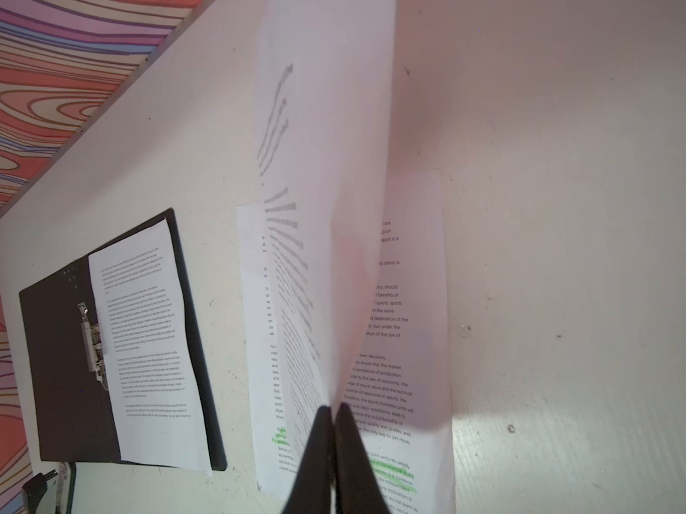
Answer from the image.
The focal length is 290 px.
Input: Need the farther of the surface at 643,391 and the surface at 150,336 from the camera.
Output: It would be the surface at 150,336.
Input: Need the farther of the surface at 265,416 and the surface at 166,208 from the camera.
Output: It would be the surface at 166,208.
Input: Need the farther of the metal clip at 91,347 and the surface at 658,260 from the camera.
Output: It would be the metal clip at 91,347.
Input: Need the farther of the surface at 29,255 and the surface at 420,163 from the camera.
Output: It would be the surface at 29,255.
